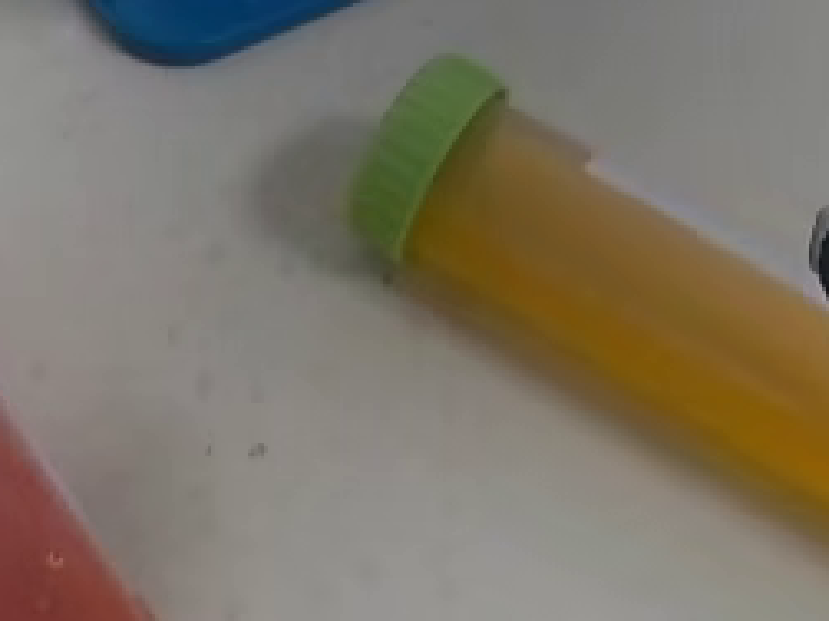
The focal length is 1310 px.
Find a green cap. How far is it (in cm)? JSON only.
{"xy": [440, 104], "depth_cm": 19.6}
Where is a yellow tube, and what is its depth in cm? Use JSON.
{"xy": [497, 213], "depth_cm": 19.6}
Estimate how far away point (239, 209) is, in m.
0.22
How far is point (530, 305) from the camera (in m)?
0.20
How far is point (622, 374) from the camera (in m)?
0.19
